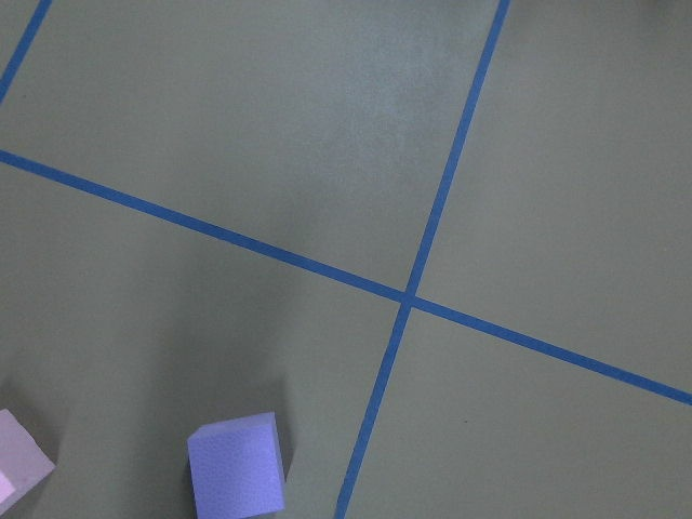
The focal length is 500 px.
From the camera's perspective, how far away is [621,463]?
447 millimetres

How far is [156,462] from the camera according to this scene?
0.408 meters

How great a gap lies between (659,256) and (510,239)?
14.8cm

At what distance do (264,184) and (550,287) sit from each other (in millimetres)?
280

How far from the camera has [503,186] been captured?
47.2 cm

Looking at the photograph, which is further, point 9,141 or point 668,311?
point 668,311

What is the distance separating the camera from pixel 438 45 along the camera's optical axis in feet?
1.593

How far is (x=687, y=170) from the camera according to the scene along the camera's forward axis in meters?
0.493

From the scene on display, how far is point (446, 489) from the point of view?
1.405 feet

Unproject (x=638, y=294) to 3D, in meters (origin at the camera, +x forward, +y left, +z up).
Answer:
(0.470, -0.276, -0.035)

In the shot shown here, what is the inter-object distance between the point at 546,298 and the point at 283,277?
0.793 ft

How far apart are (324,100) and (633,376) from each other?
38.4 centimetres

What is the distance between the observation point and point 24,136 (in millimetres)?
435

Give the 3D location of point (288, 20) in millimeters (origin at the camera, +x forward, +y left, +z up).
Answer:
(474, 55, 226)

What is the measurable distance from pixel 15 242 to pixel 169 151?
149mm

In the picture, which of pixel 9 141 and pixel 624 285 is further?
pixel 624 285

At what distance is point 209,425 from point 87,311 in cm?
14.1

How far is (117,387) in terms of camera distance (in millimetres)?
413

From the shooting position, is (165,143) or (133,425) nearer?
(133,425)

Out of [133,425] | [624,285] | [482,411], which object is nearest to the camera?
[133,425]

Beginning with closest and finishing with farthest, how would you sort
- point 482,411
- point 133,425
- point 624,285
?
point 133,425 → point 482,411 → point 624,285

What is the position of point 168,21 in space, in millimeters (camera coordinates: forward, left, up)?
(462, 165, 220)

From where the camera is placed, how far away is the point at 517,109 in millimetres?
484
